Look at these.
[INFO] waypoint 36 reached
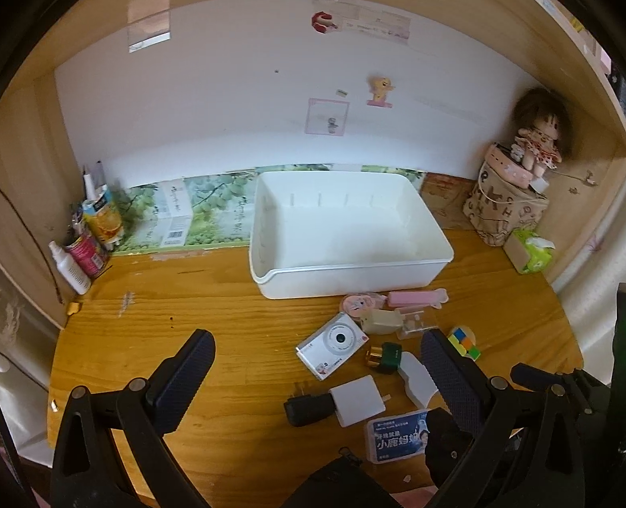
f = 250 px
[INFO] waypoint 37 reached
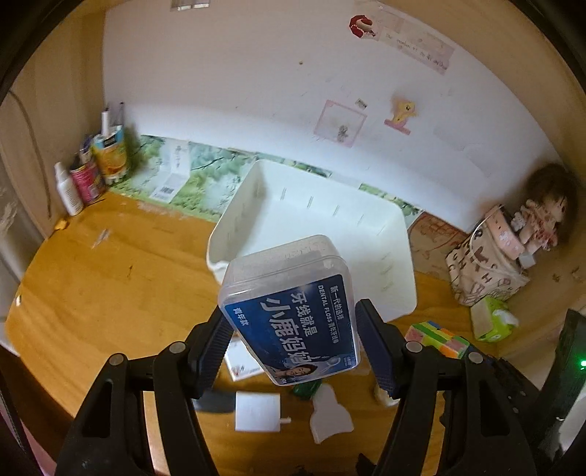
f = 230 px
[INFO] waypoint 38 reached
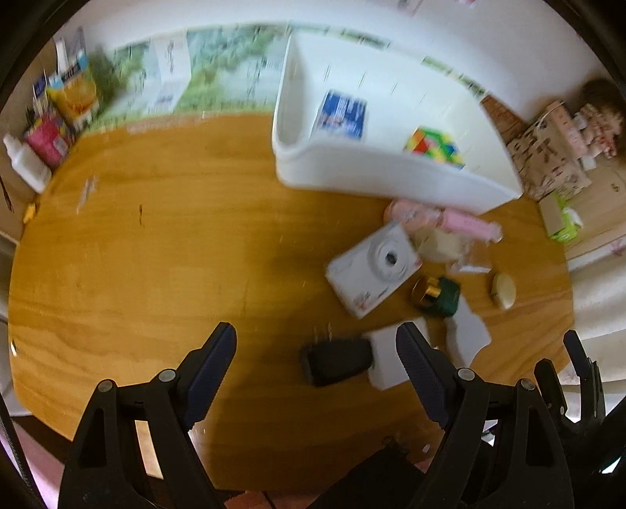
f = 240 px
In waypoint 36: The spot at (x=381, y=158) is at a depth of 18.0 in.
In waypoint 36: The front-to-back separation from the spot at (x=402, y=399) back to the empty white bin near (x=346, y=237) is 7.5 in.
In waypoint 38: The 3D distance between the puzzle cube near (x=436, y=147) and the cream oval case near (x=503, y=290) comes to 8.1 in.
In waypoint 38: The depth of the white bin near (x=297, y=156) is 7.2 in.
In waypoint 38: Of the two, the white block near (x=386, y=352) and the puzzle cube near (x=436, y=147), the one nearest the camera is the white block.
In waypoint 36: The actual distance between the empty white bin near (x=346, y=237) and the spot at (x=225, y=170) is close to 10.5 in.
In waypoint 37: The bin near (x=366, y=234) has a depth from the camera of 18.6 in.
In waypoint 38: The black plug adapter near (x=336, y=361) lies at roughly 7.0 in from the camera.
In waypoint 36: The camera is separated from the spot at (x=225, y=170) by 17.1 in.
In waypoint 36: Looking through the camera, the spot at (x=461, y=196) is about 21.7 in away.
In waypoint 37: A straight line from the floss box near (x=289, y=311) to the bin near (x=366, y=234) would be 16.4 in long.
